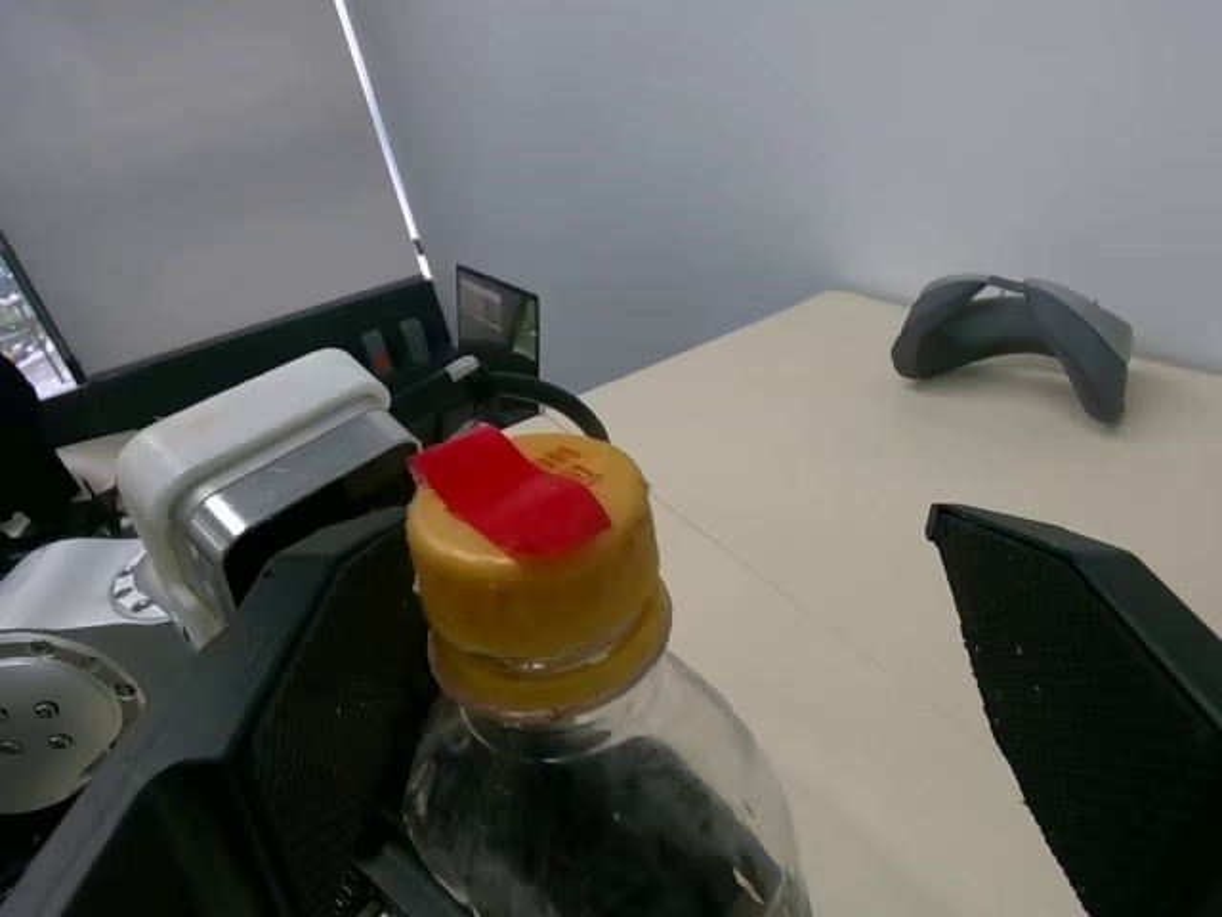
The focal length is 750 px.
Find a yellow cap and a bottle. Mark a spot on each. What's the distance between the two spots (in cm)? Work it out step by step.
Yellow cap: at (592, 600), depth ≈ 7.4 cm
Bottle: at (587, 782), depth ≈ 9.3 cm
Difference across the image ≈ 2.6 cm
Depth difference = 9.3 − 7.4 = 1.9 cm
Straight-line distance = √(difference across the image² + depth difference²) = √(2.6² + 1.9²) = 3.2 cm
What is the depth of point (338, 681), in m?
0.071
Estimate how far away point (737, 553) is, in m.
0.484
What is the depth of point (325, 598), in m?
0.070
